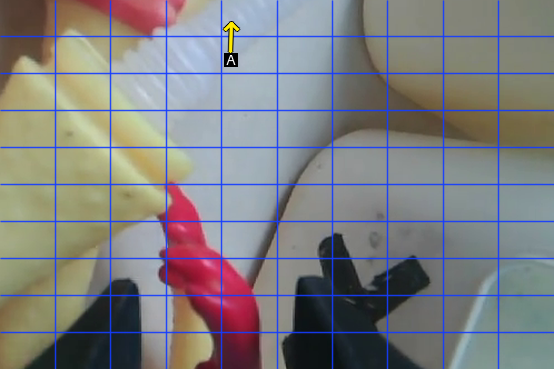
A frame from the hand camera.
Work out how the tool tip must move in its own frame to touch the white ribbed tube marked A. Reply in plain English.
Looks like 3 mm to the right, 61 mm up and 11 mm forward.
